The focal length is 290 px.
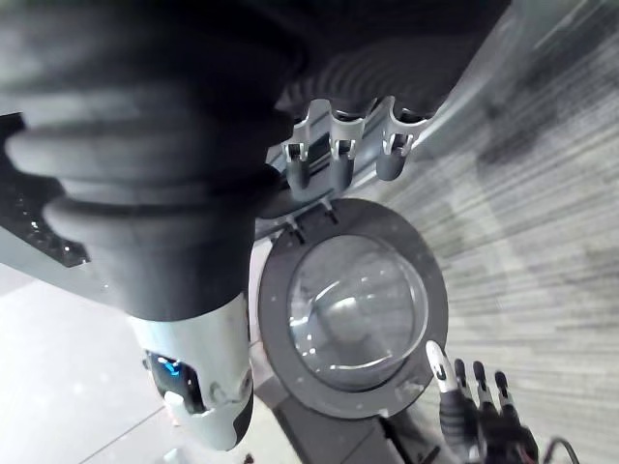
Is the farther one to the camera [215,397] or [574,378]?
[574,378]

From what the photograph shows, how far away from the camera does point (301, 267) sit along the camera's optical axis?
647mm

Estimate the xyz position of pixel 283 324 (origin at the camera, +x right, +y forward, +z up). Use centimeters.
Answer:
(-3.7, 62.1, -17.4)

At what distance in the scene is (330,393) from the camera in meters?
0.60

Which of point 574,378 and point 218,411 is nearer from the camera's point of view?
point 218,411

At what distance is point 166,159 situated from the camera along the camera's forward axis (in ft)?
0.15

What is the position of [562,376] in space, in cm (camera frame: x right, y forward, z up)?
(68.9, 76.5, -35.6)

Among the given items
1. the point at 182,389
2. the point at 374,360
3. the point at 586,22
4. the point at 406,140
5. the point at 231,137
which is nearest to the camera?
the point at 231,137

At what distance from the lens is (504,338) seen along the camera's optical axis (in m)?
0.85

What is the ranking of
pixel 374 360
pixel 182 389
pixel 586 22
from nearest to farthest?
pixel 182 389, pixel 586 22, pixel 374 360

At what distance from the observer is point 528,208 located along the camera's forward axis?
2.042 feet

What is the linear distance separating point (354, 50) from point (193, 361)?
0.255ft

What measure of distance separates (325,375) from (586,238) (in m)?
0.58

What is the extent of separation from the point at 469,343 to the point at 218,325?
1114 millimetres

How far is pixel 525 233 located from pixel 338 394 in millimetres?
540

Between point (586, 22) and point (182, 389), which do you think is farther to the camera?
point (586, 22)

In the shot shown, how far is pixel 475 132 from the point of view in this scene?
62.7cm

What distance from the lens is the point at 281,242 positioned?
63.1 cm

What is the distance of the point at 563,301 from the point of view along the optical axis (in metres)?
0.67

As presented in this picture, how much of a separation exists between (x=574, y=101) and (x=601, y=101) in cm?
3.6

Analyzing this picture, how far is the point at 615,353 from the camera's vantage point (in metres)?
0.63

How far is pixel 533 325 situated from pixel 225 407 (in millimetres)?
934

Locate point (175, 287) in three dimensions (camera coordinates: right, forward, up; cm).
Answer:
(-2.8, 6.5, -1.0)
